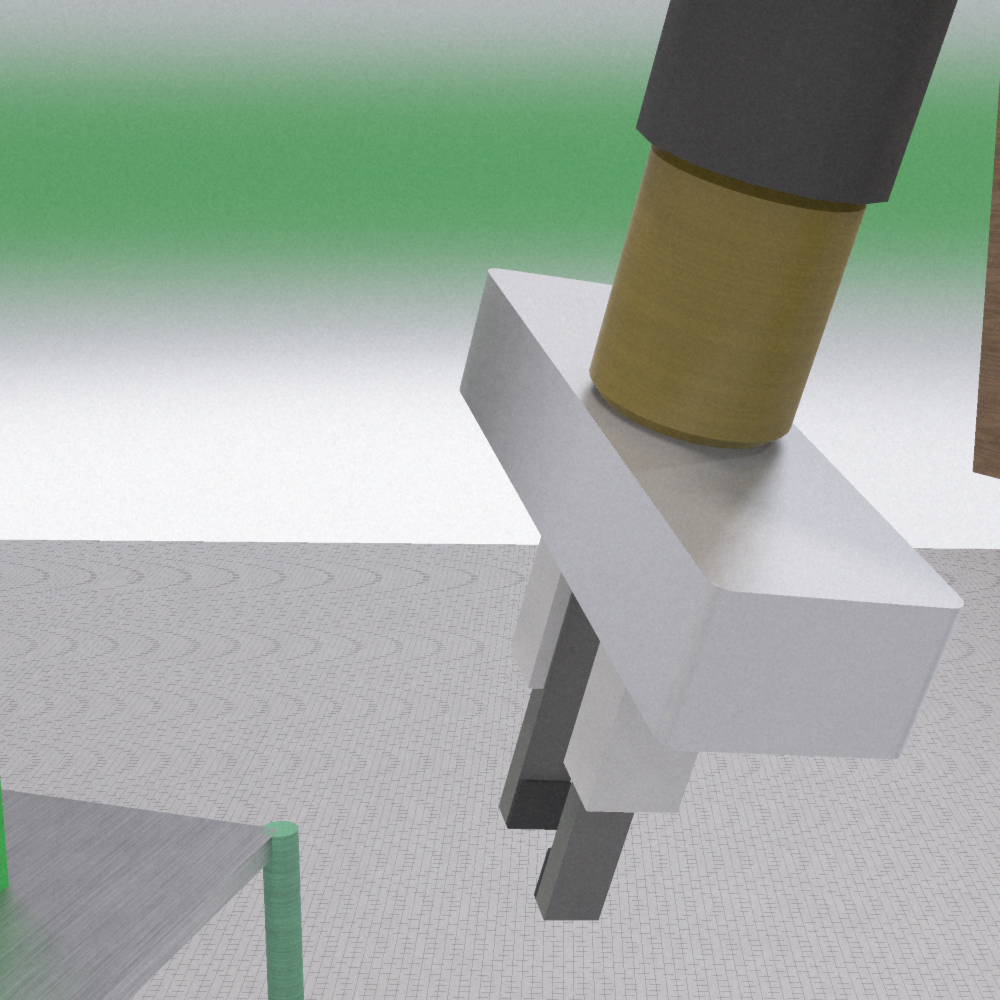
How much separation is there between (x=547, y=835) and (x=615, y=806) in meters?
2.53

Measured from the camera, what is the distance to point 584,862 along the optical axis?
1.198ft

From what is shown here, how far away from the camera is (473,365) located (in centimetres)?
39.9

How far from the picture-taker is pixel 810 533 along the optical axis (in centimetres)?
29.4

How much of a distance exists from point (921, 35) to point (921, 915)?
2440mm

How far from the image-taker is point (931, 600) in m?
0.28

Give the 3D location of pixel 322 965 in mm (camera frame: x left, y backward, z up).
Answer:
(269, -2377, -706)

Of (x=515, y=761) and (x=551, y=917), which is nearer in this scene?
(x=551, y=917)

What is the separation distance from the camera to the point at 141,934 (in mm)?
627

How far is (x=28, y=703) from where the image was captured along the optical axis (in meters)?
3.47

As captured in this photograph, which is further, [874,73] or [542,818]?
[542,818]

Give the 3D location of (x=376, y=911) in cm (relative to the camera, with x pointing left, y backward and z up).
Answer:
(20.0, -254.2, -66.7)

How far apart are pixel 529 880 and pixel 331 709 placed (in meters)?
0.91

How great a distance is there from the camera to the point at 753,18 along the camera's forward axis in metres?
0.28

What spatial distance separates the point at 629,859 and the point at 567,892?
2.42 meters

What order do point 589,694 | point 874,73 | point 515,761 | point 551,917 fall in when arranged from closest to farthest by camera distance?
point 874,73 → point 589,694 → point 551,917 → point 515,761

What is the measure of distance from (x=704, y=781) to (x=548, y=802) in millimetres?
2719

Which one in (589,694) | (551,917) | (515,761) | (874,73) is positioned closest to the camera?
(874,73)

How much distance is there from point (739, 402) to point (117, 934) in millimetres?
419

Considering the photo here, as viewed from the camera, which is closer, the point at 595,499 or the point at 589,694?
the point at 595,499

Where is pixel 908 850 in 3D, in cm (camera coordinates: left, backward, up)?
(-71.8, -275.5, -61.6)

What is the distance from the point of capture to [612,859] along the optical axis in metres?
0.37

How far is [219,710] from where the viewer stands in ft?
11.24
